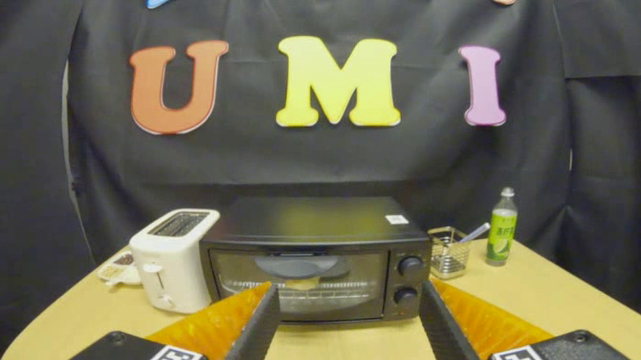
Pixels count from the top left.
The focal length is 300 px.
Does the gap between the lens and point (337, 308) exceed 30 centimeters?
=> yes
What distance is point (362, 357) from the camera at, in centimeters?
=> 35.5
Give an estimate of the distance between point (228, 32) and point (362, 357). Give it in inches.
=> 37.1
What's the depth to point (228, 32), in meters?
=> 0.757
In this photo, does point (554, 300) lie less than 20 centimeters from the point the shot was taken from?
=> no
